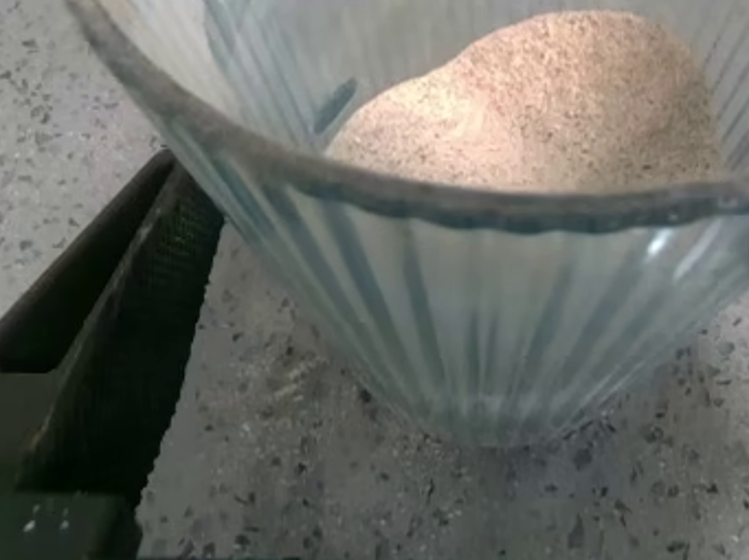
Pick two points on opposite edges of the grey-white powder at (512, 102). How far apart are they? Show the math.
Actual size ≈ 6.7 cm
Endpoints: (370, 102), (708, 102)
Apparent size = 708 - 370 = 338 px
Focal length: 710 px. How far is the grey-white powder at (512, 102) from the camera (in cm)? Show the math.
Distance = focal length × actual size / apparent size = 710 × 6.7 / 338 = 14.1 cm
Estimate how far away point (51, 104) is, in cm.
18.7
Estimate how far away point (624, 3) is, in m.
0.14
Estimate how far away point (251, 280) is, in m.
0.16
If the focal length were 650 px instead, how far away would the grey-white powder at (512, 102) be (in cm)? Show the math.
Distance = focal length × actual size / apparent size = 650 × 6.7 / 338 = 12.9 cm
